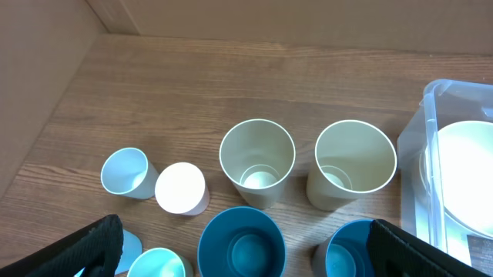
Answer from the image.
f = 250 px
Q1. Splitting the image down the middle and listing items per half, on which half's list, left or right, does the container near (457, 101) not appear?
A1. left

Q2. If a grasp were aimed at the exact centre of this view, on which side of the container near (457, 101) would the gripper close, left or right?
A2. left

